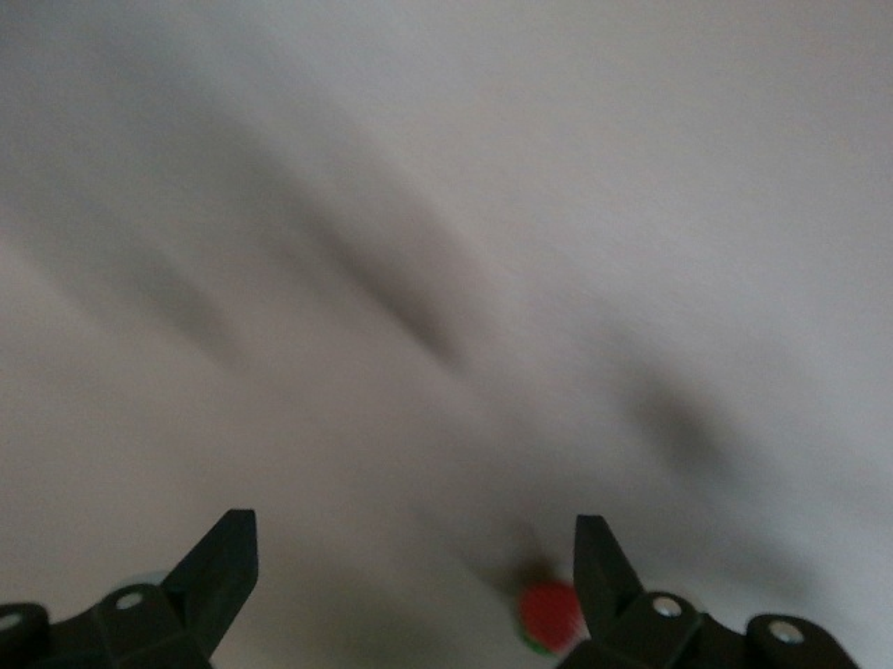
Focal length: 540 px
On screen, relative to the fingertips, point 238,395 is higher.
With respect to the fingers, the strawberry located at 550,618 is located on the right.
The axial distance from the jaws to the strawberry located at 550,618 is 8.6 cm.
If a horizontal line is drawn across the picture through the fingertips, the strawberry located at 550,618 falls below it.
